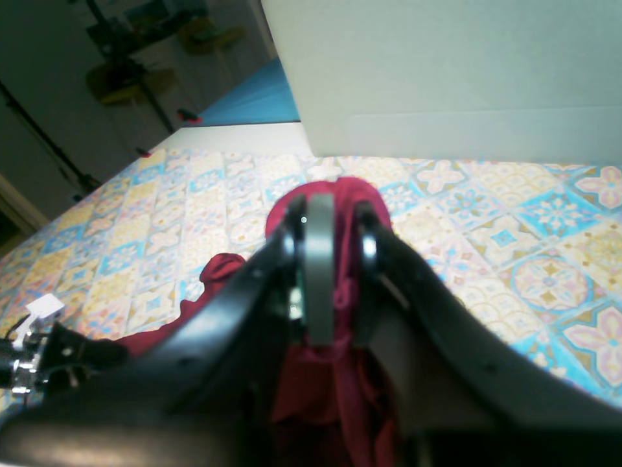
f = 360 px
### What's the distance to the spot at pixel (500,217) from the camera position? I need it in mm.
509

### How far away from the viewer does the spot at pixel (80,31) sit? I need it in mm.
2270

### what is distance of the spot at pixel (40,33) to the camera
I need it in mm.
2129

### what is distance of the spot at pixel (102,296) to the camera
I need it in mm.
656

